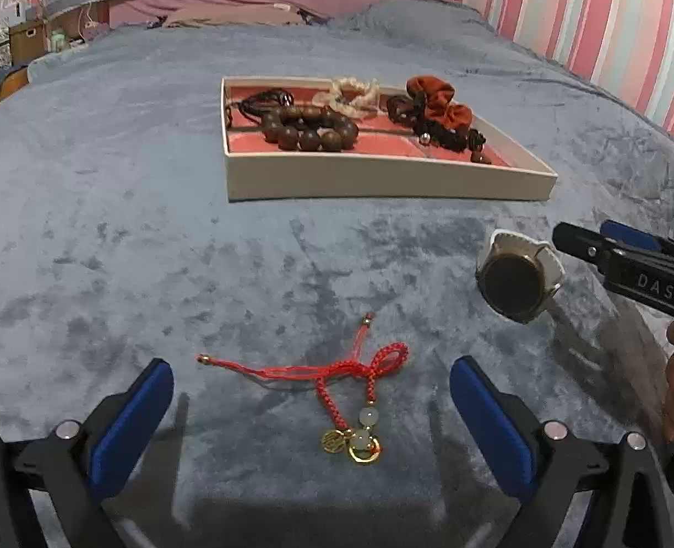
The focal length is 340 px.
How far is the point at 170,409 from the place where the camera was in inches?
4.77

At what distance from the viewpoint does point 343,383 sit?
144mm

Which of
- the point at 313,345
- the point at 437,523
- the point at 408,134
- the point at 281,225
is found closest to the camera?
the point at 437,523

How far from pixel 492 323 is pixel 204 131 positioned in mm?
307

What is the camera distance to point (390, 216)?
236 millimetres

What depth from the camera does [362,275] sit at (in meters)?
0.190

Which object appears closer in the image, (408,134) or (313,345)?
(313,345)

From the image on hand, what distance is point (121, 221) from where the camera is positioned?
0.629 ft

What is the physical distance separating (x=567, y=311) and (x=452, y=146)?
0.777ft

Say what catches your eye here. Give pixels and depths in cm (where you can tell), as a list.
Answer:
- cream tray (386, 184): 24.7 cm
- watch (518, 277): 18.2 cm
- red cord bracelet (337, 377)

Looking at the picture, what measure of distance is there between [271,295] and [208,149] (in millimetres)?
180

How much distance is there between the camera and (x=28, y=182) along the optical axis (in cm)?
20.8

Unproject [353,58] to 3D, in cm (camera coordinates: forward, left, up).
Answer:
(71.9, -5.0, 53.0)

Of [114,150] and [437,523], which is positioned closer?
[437,523]

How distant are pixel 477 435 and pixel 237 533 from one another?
0.090 m

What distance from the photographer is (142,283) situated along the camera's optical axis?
0.530ft

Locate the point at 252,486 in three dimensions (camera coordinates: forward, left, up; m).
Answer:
(0.107, 0.030, -0.081)

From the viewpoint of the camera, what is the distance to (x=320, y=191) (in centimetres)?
23.5
